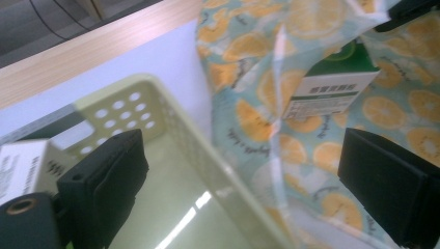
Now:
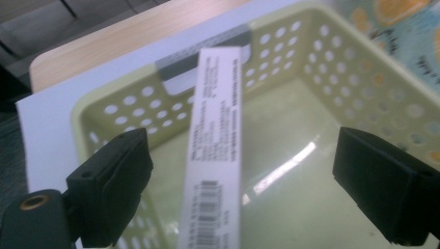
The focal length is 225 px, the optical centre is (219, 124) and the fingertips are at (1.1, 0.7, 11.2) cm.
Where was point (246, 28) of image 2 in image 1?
[73, 109]
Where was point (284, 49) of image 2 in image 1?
[135, 115]
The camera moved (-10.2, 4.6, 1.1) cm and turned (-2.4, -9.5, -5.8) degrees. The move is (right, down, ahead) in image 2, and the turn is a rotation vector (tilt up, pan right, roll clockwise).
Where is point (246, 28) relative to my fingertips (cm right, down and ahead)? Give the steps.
Match in image 1: (73, 109)
Lens distortion: small
With the camera's turn undone = (73, 109) rotated by (2.4, 9.5, 5.8) degrees = (123, 89)
Disparity in x = 123 - 246 = -123 px
Pixels from centre = 123 - 219 = -96 px
Depth = (focal length * move right - pixels from centre * move ahead) / disparity = (225 * (-10.2) - (-96) * 1.1) / (-123) = (-2295 - (-105.6)) / (-123) = -2189.4 / (-123) = 17.8 cm
Right of the camera = (x - centre x) * depth / focal length = (246 - 219) * 17.8 / 225 = 2.1 cm
Down from the camera = (y - centre y) * depth / focal length = (28 - 124) * 17.8 / 225 = -7.6 cm
From the fingertips = (right, down, depth) - fingertips = (2.1, -7.6, 17.8) - (1.1, 0.7, 11.2) = (1.0, -8.3, 6.6) cm
Between the fingers? no
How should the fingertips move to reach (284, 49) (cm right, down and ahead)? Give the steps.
Match in image 1: (135, 115)
Lens distortion: small
With the camera's turn undone = (135, 115) rotated by (2.4, 9.5, 5.8) degrees = (177, 100)
Disparity in x = 177 - 284 = -107 px
Pixels from centre = 177 - 219 = -42 px
Depth = (focal length * move right - pixels from centre * move ahead) / disparity = (225 * (-10.2) - (-42) * 1.1) / (-107) = (-2295 - (-46.2)) / (-107) = -2248.8 / (-107) = 21.0 cm
Right of the camera = (x - centre x) * depth / focal length = (284 - 219) * 21.0 / 225 = 6.1 cm
Down from the camera = (y - centre y) * depth / focal length = (49 - 124) * 21.0 / 225 = -7.0 cm
From the fingertips = (right, down, depth) - fingertips = (6.1, -7.0, 21.0) - (1.1, 0.7, 11.2) = (5.0, -7.7, 9.8) cm
Between the fingers? no
